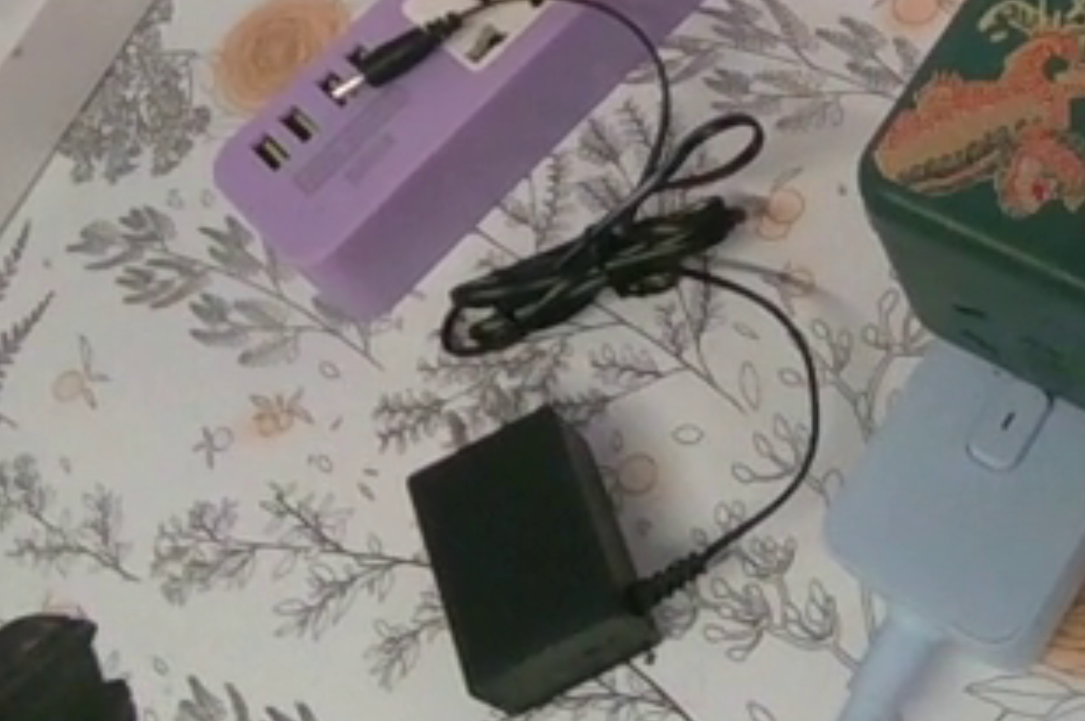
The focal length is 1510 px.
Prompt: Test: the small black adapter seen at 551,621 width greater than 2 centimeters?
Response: Yes

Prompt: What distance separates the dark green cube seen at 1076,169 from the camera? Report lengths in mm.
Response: I'd estimate 235 millimeters.

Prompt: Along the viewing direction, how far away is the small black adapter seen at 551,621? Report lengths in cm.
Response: I'd say 28.6 centimeters.

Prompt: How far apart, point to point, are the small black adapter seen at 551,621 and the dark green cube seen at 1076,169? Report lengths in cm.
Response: I'd say 13.4 centimeters.

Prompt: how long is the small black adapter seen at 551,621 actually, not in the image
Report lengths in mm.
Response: 53 millimeters.

